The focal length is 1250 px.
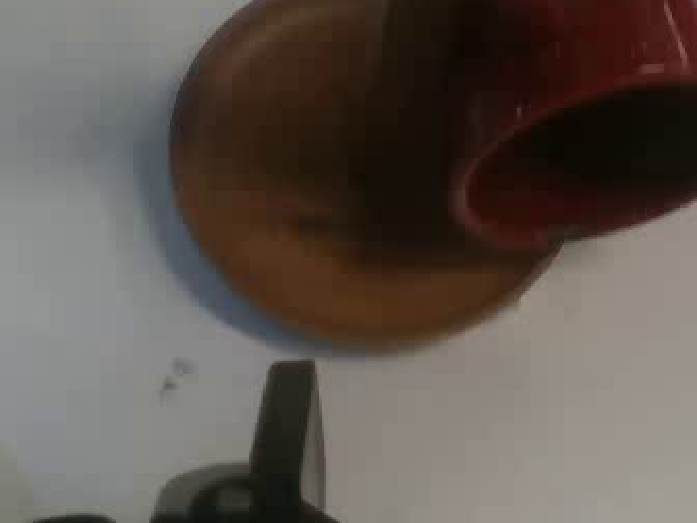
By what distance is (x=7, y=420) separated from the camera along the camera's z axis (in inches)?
16.75

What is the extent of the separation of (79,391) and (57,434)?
16 mm

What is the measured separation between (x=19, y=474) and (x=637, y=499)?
0.206 meters

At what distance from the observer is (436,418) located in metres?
0.437

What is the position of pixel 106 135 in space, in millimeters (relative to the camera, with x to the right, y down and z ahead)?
(-89, -46, 461)

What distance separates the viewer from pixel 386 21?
1.110 ft

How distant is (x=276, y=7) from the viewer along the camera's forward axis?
45.6 cm

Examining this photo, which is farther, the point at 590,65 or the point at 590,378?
the point at 590,378

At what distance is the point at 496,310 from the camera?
17.26 inches

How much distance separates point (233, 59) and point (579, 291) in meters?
0.151

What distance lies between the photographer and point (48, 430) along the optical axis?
425 mm

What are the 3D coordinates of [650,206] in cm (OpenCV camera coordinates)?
(9.9, -1.8, 41.1)

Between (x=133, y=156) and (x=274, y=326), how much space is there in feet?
0.272

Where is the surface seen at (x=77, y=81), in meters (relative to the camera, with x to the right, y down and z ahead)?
(-0.101, -0.067, 0.468)

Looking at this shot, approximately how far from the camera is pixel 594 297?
45.6cm

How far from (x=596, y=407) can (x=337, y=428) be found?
0.299 feet

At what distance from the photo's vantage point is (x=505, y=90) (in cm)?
34.8

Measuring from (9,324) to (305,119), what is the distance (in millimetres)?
125

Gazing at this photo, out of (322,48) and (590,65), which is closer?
(590,65)

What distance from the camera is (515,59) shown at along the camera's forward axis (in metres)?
0.348

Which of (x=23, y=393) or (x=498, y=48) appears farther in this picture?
(x=23, y=393)
